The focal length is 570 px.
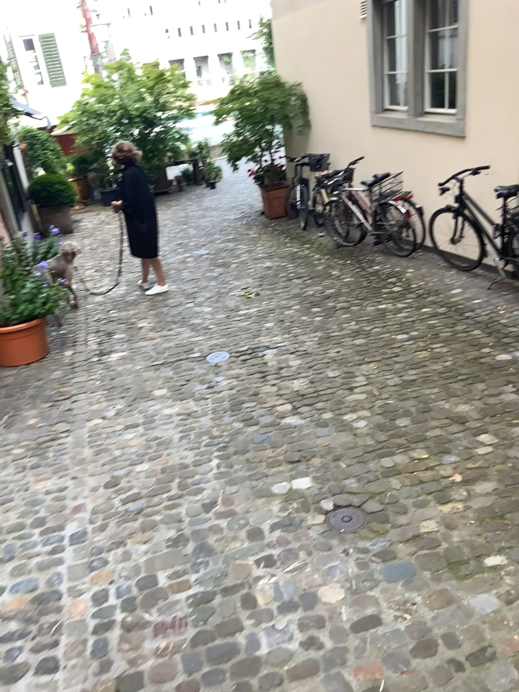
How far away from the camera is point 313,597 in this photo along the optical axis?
2.21m

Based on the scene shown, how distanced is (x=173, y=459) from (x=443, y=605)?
165 centimetres

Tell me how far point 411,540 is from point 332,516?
371 mm

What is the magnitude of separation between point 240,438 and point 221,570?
41.6 inches

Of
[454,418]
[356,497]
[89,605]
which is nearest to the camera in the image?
[89,605]

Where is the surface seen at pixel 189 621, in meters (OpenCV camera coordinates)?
(-0.26, 1.07, 2.17)

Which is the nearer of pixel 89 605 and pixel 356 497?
pixel 89 605

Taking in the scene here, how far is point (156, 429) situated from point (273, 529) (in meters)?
1.23

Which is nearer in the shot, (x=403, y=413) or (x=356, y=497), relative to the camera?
(x=356, y=497)

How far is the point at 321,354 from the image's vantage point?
4.31 metres

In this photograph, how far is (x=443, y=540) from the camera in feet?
7.83

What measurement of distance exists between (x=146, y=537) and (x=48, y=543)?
47 centimetres

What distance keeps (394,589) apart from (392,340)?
2449 millimetres

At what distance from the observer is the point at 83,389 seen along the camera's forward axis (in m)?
4.22

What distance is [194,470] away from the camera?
3.11 m

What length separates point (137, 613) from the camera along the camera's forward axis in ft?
7.36

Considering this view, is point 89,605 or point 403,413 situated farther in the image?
point 403,413

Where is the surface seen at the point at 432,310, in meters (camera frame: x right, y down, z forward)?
(1.48, -0.23, 4.88)

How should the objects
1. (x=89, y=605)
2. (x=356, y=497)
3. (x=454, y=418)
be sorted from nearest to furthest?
(x=89, y=605), (x=356, y=497), (x=454, y=418)

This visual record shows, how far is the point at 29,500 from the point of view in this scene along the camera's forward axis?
3018 millimetres

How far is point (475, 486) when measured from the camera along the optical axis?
2.68 metres

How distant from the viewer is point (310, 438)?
329cm

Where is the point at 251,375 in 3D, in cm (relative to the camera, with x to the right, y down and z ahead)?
(-5, 27, 412)
